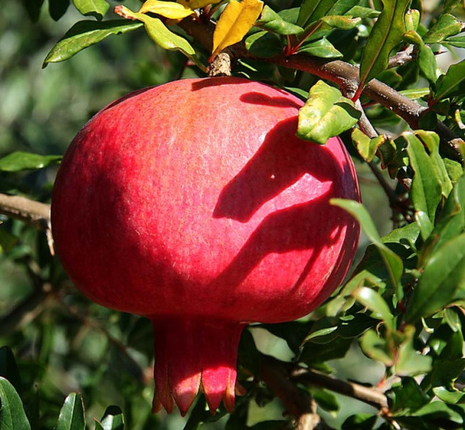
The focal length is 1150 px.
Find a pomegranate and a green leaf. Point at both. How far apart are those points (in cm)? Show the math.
Pomegranate: at (204, 221), depth ≈ 35.2 cm
Green leaf: at (423, 182), depth ≈ 34.8 cm
Gap in the image plane ≈ 6.8 cm
Depth gap = 35.2 - 34.8 = 0.4 cm
Straight-line distance = √(gap in the image plane² + depth gap²) = √(6.8² + 0.4²) = 6.8 cm
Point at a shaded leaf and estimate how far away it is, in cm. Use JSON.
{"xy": [86, 37], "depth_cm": 40.6}
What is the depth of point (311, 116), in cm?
34.7
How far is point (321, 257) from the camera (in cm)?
37.0
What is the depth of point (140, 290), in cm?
36.5
